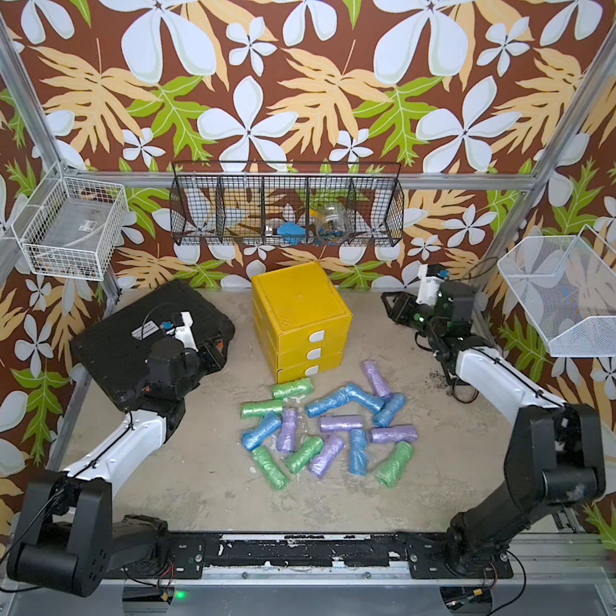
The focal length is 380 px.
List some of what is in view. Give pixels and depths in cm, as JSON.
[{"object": "black wire basket", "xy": [242, 204], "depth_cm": 99.4}, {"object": "blue object in basket", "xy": [291, 232], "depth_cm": 96.2}, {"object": "white mesh basket", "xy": [584, 300], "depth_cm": 81.8}, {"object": "clear jar in basket", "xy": [332, 224], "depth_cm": 99.6}, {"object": "aluminium frame post", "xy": [594, 88], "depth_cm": 78.1}, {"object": "white wire basket", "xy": [72, 227], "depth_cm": 87.4}]
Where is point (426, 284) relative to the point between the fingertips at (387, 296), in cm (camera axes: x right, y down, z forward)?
5.8, -1.9, -9.1
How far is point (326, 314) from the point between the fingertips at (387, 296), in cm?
15.8
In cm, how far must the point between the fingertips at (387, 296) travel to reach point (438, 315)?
18.8
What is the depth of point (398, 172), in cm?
91.7
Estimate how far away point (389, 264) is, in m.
1.200
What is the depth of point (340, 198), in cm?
97.7
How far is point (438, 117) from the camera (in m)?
0.853
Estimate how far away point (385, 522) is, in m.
0.807
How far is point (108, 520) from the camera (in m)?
0.447
